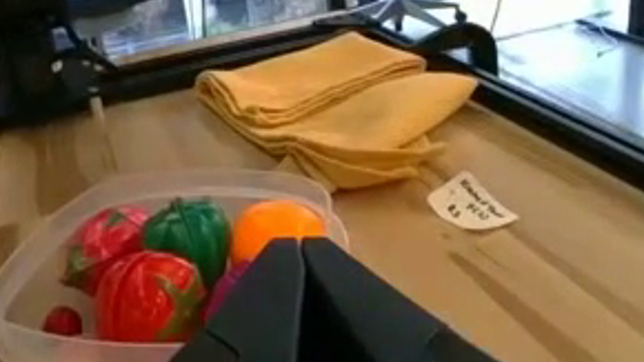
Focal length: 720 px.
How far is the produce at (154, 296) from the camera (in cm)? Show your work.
Physical span ≈ 5.3 cm
Edges: (96, 296), (205, 296)
Apparent span = 205 − 96 = 109 px
Distance = focal length × physical span / apparent span = 720 × 5.3 / 109 = 35.0 cm
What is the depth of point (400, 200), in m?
0.492
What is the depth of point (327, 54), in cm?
74.3
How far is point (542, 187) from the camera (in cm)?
48.0
